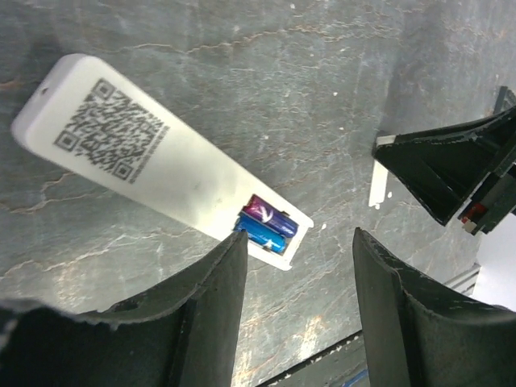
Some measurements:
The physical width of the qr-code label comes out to 2.8 cm.
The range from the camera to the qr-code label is 11.6 cm.
